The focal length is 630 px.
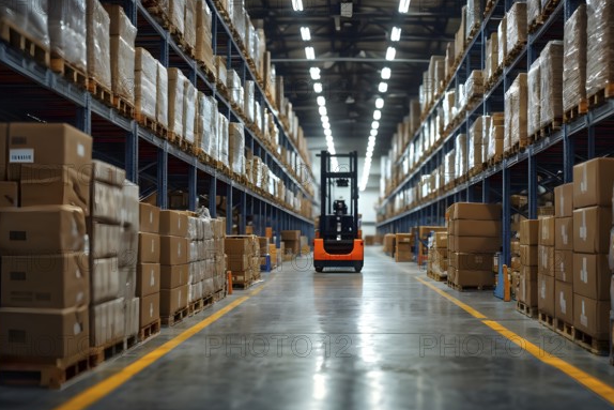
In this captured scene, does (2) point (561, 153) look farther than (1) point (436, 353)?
Yes

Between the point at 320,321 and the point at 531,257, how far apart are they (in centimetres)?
277

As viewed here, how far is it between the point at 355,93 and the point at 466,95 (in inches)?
602

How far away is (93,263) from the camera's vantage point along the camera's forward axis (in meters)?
4.77

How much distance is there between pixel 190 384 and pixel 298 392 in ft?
2.53

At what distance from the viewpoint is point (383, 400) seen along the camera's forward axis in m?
3.96

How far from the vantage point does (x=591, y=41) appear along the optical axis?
22.2 ft

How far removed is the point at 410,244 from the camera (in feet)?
77.9

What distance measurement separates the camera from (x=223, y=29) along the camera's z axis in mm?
13647

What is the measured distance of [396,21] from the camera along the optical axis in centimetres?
1922

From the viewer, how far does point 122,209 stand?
540 cm

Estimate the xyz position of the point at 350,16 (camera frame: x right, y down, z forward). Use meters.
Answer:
(1.27, -5.52, 18.60)

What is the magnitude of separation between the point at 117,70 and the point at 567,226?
495 centimetres

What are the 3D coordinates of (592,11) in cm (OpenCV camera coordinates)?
(303, -206, 673)

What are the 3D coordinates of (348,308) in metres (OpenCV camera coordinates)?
(0.57, 1.44, 8.81)

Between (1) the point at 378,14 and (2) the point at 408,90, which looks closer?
(1) the point at 378,14

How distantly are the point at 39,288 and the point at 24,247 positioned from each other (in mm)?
292

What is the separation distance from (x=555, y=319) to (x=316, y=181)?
41270mm

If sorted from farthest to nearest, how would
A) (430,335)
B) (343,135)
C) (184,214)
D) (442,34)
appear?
(343,135)
(442,34)
(184,214)
(430,335)

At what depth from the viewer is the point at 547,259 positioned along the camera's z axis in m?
7.06

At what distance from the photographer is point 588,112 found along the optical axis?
7.03 metres

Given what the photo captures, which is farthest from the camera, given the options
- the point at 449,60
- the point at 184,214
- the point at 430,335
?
the point at 449,60
